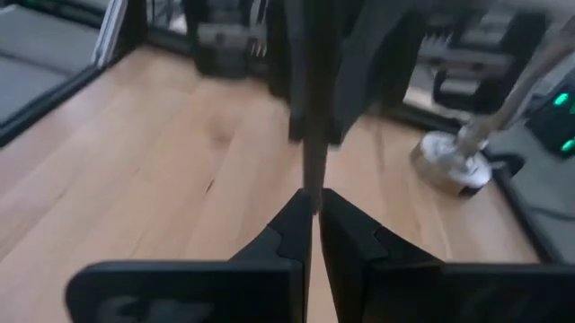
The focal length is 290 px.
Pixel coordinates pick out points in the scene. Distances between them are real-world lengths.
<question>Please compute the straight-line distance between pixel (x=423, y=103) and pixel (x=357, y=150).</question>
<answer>~10.7 inches</answer>
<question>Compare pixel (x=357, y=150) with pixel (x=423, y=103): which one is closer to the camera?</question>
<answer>pixel (x=357, y=150)</answer>
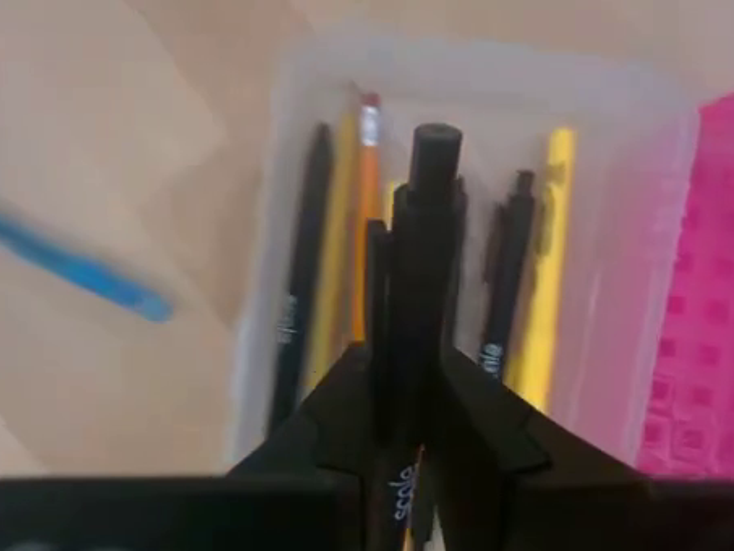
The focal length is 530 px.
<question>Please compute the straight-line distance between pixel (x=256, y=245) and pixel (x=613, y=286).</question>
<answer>~5.2 inches</answer>
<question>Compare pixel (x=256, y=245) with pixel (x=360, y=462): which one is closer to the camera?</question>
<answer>pixel (x=360, y=462)</answer>
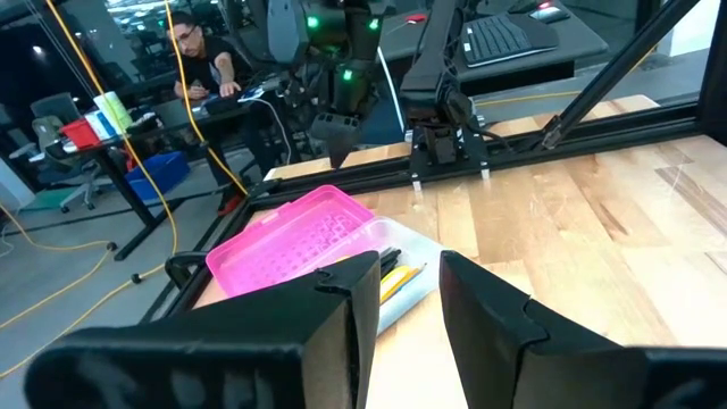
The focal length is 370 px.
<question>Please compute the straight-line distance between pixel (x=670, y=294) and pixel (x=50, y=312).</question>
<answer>~113.8 inches</answer>
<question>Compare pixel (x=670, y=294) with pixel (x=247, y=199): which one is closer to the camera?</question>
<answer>pixel (x=670, y=294)</answer>
